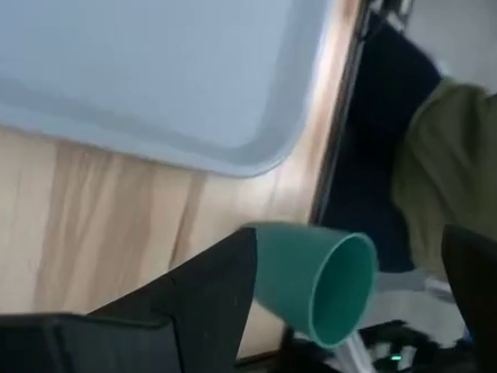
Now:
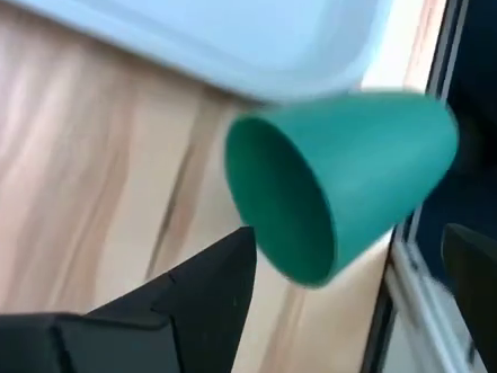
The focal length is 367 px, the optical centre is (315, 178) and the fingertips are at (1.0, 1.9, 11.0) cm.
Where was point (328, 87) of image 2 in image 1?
[272, 160]
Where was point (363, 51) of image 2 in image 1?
[292, 132]
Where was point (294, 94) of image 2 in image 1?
[248, 170]
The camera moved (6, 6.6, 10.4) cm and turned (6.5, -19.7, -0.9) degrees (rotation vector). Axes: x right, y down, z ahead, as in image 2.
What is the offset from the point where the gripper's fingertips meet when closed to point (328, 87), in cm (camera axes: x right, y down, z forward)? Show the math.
Same point in image 1: (272, 160)
Lens distortion: small
With the camera's turn undone = (272, 160) rotated by (-6.5, 19.7, 0.9) degrees = (400, 202)
Disparity in y = 202 - 87 = 115 px
Pixels from centre = 202 - 178 = 24 px
Depth = (focal length × move down - pixels from centre × move ahead) / disparity = (367 × 6.6 - 24 × 10.4) / 115 = (2422.2 - 249.6) / 115 = 2172.6 / 115 = 18.9 cm
Right of the camera = (x - centre x) × depth / focal length = (328 - 315) × 18.9 / 367 = 0.7 cm
Down from the camera = (y - centre y) × depth / focal length = (87 - 178) × 18.9 / 367 = -4.7 cm
From the fingertips = (right, down, depth) - fingertips = (0.7, -4.7, 18.9) - (1.0, 1.9, 11.0) = (-0.3, -6.6, 7.9) cm
Between the fingers? no
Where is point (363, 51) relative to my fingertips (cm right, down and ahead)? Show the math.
Same point in image 1: (292, 132)
Lens distortion: small
With the camera's turn undone = (292, 132) rotated by (-6.5, 19.7, 0.9) degrees = (421, 174)
Disparity in y = 174 - 51 = 123 px
Pixels from centre = 174 - 178 = -4 px
Depth = (focal length × move down - pixels from centre × move ahead) / disparity = (367 × 6.6 - (-4) × 10.4) / 123 = (2422.2 - (-41.6)) / 123 = 2463.8 / 123 = 20.0 cm
Right of the camera = (x - centre x) × depth / focal length = (363 - 315) × 20.0 / 367 = 2.6 cm
Down from the camera = (y - centre y) × depth / focal length = (51 - 178) × 20.0 / 367 = -6.9 cm
From the fingertips = (right, down, depth) - fingertips = (2.6, -6.9, 20.0) - (1.0, 1.9, 11.0) = (1.6, -8.8, 9.0) cm
Between the fingers? no
